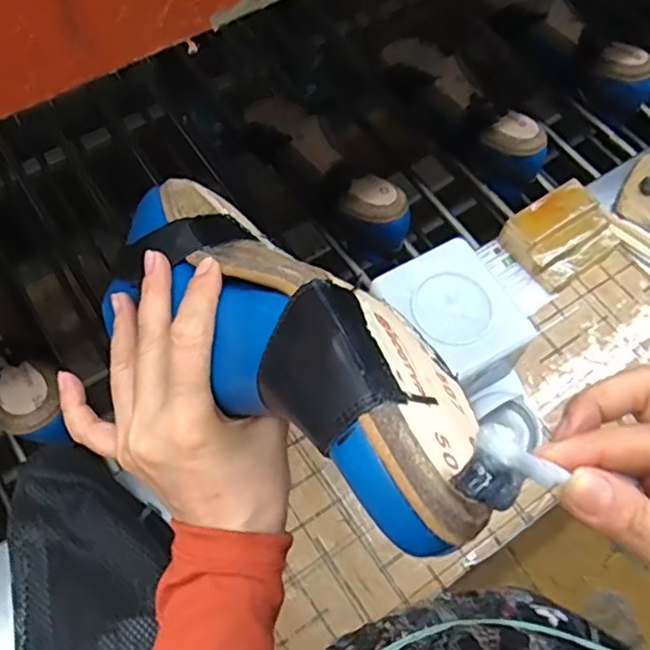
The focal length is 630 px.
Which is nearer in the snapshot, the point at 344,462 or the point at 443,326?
the point at 344,462

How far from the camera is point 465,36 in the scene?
1.02m

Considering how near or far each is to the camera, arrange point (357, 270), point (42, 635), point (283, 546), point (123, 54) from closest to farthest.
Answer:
point (123, 54)
point (283, 546)
point (42, 635)
point (357, 270)

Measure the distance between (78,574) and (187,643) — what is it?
0.682 feet

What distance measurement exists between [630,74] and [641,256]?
0.865 feet

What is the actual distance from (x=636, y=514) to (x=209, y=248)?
0.688 feet

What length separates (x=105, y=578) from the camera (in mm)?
447

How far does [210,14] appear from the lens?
0.27 metres

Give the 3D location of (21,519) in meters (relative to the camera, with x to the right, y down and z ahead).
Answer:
(-0.220, 0.141, 0.457)

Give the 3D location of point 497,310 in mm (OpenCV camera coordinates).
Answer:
(139, -11, 508)

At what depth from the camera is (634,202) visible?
2.286 ft

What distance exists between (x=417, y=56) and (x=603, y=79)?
0.774 feet

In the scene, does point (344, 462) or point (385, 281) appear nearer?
point (344, 462)

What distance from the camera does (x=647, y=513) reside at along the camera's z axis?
0.21 meters

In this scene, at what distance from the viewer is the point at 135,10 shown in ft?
0.81

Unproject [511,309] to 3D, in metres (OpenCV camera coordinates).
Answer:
(0.150, -0.012, 0.509)

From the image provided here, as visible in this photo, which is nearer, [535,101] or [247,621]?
[247,621]

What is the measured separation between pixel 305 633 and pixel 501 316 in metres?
0.29

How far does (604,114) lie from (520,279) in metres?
0.32

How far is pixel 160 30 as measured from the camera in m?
0.26

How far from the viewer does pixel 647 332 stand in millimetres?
621

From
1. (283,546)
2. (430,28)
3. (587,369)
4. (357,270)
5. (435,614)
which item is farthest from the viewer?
(430,28)

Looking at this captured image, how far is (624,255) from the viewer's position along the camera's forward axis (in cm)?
66.2
